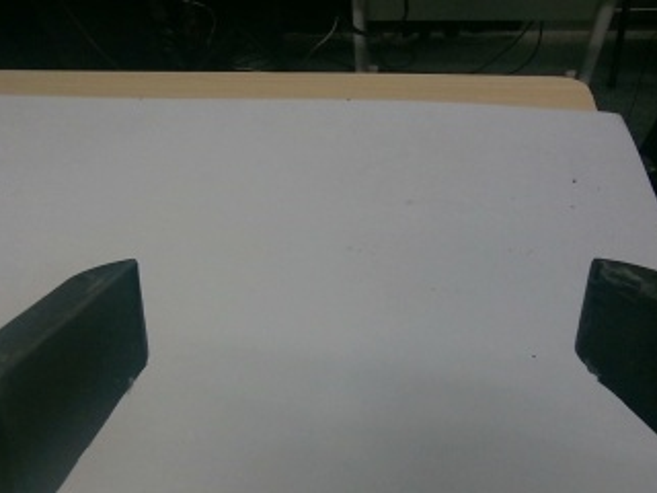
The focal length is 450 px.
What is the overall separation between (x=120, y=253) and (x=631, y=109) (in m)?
1.629

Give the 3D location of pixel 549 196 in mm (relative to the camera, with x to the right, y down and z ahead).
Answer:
(131, -30, 268)

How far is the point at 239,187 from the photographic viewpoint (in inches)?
11.83

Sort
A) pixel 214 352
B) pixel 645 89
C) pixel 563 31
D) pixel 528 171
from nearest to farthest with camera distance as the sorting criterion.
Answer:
pixel 214 352, pixel 528 171, pixel 645 89, pixel 563 31

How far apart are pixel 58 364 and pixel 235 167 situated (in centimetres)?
26.7

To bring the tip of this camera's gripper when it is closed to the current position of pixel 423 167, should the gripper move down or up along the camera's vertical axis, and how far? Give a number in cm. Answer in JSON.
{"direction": "up", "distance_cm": 5.9}

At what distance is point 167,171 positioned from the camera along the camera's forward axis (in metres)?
0.323

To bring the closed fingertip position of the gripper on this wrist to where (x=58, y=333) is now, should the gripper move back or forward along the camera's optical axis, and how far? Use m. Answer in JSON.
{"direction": "back", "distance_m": 0.050}

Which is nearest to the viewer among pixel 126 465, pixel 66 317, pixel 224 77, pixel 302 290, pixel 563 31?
pixel 66 317

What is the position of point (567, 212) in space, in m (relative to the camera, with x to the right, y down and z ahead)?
(0.137, -0.019, 0.258)

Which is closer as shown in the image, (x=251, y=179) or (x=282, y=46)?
(x=251, y=179)

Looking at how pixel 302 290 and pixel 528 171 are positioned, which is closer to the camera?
pixel 302 290

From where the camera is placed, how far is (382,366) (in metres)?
0.201

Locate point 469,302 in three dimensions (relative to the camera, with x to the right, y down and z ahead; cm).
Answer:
(6.9, 2.8, 22.1)

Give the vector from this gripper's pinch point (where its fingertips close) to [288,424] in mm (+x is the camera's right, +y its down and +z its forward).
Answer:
(-23, 68, 74)

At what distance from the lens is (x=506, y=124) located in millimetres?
322

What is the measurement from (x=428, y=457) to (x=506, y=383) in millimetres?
47

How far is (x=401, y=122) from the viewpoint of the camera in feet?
1.109

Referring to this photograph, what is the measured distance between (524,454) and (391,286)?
0.095 metres

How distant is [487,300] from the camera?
0.220 metres

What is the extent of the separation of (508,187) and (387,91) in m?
0.184

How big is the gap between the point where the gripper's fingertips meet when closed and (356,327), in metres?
0.109

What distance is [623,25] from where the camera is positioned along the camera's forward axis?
1519mm

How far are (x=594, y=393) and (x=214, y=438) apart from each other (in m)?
0.158

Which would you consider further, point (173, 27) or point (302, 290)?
point (173, 27)

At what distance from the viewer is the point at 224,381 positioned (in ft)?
0.665

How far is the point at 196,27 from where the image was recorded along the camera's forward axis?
174.2 centimetres
